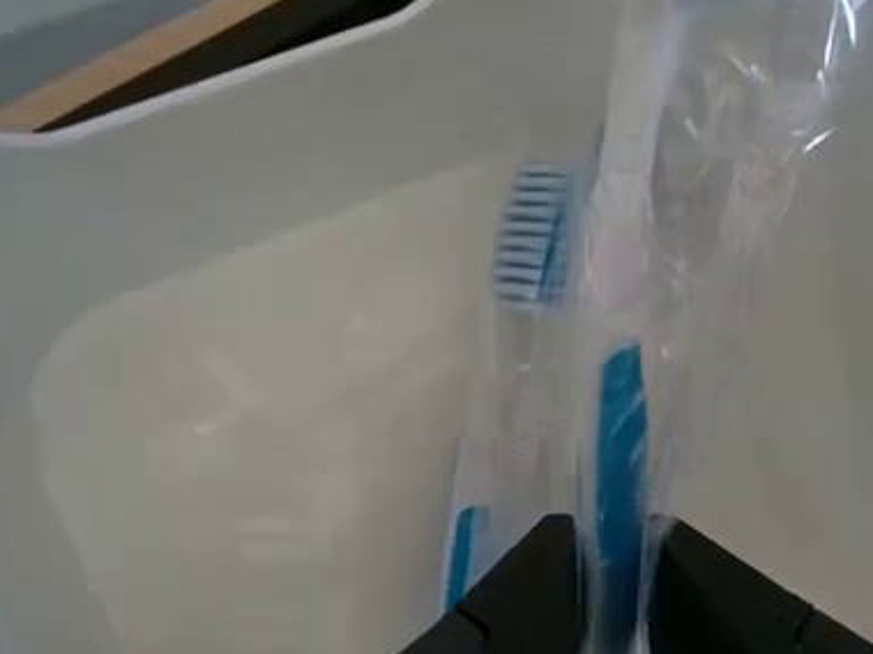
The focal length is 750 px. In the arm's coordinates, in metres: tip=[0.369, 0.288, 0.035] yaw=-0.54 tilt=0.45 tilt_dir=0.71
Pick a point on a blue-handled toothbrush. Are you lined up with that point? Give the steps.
Blue-handled toothbrush: pixel (616, 445)
Going straight down, the gripper lands at: (605, 547)
Gap right in the image: about -0.002 m
Gap up in the image: about 0.014 m
Image right, in the arm's axes = (cos(yaw), sin(yaw)) = (cos(-0.54), sin(-0.54)) = (0.858, -0.514)
Image up, in the arm's axes = (-sin(yaw), cos(yaw)) = (0.514, 0.858)
Move = gap right * image right + gap up * image up = -0.002 * (0.858, -0.514) + 0.014 * (0.514, 0.858) = (0.005, 0.013) m
New position = tip + move = (0.369, 0.288) + (0.005, 0.013) = (0.374, 0.301) m
Distance to move = sqrt(0.005^2 + 0.013^2) = 0.014 m
Lined up (within 0.02 m)? 0.014 < 0.02, so yes
